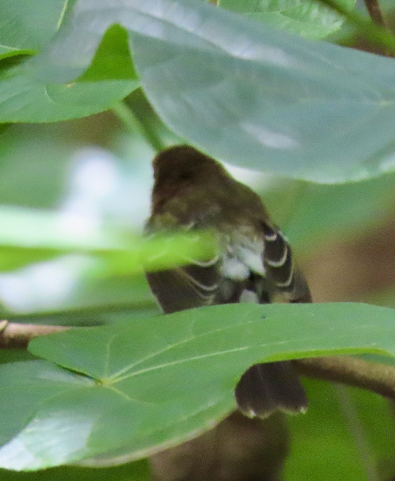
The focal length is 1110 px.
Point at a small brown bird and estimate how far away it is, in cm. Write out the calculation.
Pixel: (232, 266)
Opposite edges: (178, 147), (289, 411)
Apparent size = √((289 - 178)² + (411 - 147)²) = 286 px
True size ≈ 11.0 cm
Depth = focal length × true size / apparent size = 1110 × 11.0 / 286 = 42.7 cm
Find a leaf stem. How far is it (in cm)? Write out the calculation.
Pixel: (137, 125)
Opposite edges: (115, 105), (162, 149)
Apparent size = √((162 - 115)² + (149 - 105)²) = 64 px
True size ≈ 2.3 cm
Depth = focal length × true size / apparent size = 1110 × 2.3 / 64 = 39.9 cm
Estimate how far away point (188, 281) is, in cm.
41.5
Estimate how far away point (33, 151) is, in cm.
43.6
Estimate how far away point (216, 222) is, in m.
0.446
